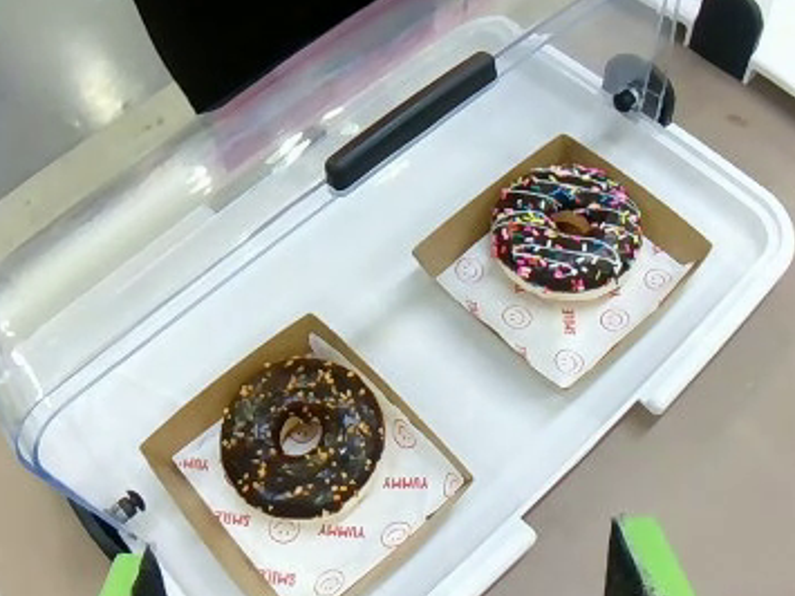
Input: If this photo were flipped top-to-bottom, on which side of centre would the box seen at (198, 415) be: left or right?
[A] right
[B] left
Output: B
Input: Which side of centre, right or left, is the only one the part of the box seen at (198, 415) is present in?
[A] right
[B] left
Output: B
